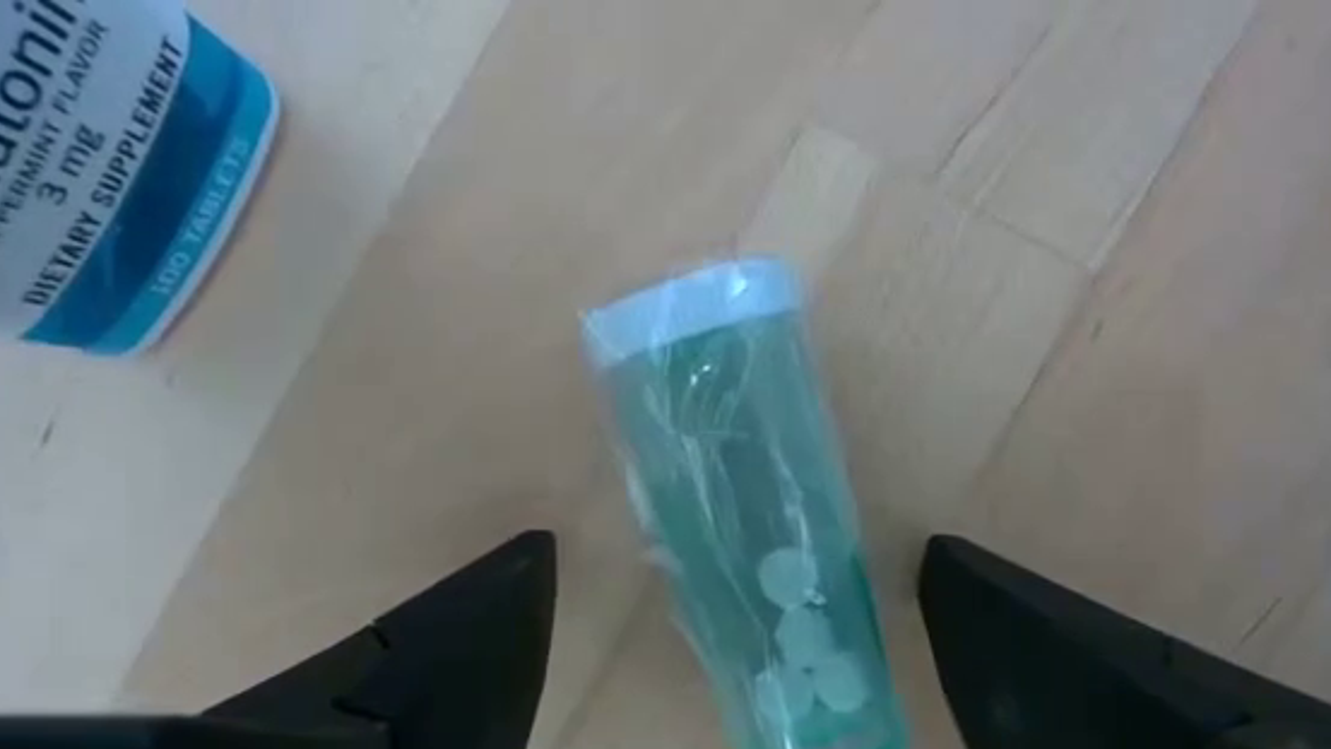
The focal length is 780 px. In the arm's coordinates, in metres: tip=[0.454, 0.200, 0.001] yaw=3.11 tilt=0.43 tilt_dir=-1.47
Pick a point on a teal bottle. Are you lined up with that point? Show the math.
Teal bottle: at (747, 588)
Going straight down, the gripper lands at: (742, 577)
Offset right in the picture: about 0.001 m
Offset up in the picture: about -0.001 m
Picture right, in the arm's axes = (cos(yaw), sin(yaw)) = (cos(3.11), sin(3.11)) = (-1.000, 0.032)
Picture up, in the arm's axes = (-sin(yaw), cos(yaw)) = (-0.032, -1.000)
Move = offset right * picture right + offset up * picture up = 0.001 * (-1.000, 0.032) + (-0.001) * (-0.032, -1.000) = (-0.001, 0.001) m
New position = tip + move = (0.454, 0.200) + (-0.001, 0.001) = (0.453, 0.201) m
Length of the move = sqrt((-0.001)^2 + 0.001^2) = 0.001 m
Lined up (within 0.02 m)? 0.001 < 0.02, so yes
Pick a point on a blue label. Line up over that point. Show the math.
Blue label: at (63, 155)
Going straight down, the gripper lands at: (742, 577)
Offset right in the picture: about -0.074 m
Offset up in the picture: about 0.048 m
Picture right, in the arm's axes = (cos(yaw), sin(yaw)) = (cos(3.11), sin(3.11)) = (-1.000, 0.032)
Picture up, in the arm's axes = (-sin(yaw), cos(yaw)) = (-0.032, -1.000)
Move = offset right * picture right + offset up * picture up = -0.074 * (-1.000, 0.032) + 0.048 * (-0.032, -1.000) = (0.072, -0.050) m
New position = tip + move = (0.454, 0.200) + (0.072, -0.050) = (0.526, 0.150) m
Length of the move = sqrt(0.072^2 + (-0.050)^2) = 0.088 m
Lined up already (within 0.02 m)? 0.088 >= 0.02, so no
